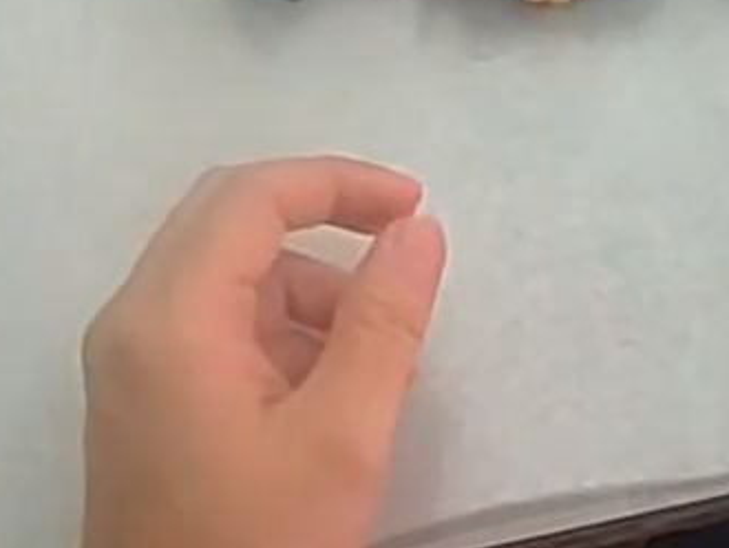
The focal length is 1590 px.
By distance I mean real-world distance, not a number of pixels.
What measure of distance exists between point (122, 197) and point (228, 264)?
3.23 inches

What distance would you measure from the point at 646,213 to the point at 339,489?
11.9 cm

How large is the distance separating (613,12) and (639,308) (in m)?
0.082

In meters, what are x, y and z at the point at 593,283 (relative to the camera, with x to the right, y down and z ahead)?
(0.056, 0.002, 0.384)

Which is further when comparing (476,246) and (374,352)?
(476,246)

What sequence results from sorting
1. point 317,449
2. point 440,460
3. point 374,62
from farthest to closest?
point 374,62, point 440,460, point 317,449

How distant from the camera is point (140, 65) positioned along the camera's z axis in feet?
1.352

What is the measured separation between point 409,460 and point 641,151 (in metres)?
0.100

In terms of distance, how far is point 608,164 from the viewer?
1.300ft

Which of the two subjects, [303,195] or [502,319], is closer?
[303,195]

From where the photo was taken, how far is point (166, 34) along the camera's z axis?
416 mm

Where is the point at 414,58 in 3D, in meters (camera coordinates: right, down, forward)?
(0.013, -0.055, 0.410)

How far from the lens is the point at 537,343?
1.239ft

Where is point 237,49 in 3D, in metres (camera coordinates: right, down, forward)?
(-0.032, -0.057, 0.414)

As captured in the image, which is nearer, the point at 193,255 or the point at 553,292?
the point at 193,255

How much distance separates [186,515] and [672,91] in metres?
0.172

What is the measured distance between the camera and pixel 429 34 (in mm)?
412

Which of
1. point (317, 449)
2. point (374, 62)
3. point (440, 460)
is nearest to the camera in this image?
point (317, 449)

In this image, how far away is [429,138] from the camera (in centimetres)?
40.1

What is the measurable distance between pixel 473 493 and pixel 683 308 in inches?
2.81

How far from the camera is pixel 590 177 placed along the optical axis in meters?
0.395

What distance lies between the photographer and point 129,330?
318 millimetres

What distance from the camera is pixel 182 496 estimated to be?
313 millimetres
